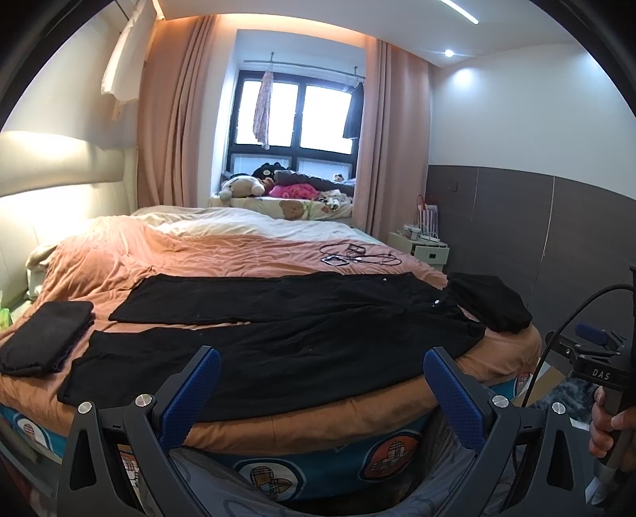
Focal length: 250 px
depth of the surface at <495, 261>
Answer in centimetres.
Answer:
143.9 cm
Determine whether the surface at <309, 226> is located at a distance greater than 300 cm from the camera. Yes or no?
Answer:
no
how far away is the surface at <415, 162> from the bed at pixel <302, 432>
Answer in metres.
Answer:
2.139 m
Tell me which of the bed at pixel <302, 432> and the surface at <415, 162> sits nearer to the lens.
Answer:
the bed at pixel <302, 432>
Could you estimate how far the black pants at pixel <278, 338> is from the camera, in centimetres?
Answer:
47.6 cm
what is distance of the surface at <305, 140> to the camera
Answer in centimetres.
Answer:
248.6 cm
